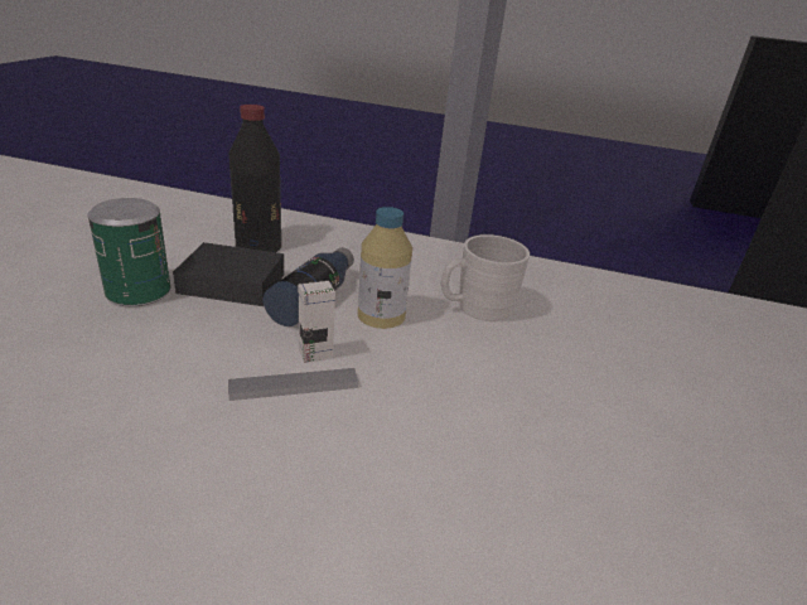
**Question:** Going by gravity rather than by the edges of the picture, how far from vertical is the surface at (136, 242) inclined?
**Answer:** approximately 0°

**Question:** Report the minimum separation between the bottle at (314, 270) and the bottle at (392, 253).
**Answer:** approximately 1.3 inches

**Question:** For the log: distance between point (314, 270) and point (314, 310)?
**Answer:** approximately 4.5 inches

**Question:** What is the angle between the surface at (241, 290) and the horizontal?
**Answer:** approximately 90°

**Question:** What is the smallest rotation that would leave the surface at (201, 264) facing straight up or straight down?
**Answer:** approximately 0°

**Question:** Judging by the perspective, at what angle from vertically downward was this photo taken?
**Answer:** approximately 59°

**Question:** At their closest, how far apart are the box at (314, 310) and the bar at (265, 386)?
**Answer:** approximately 1.0 inches

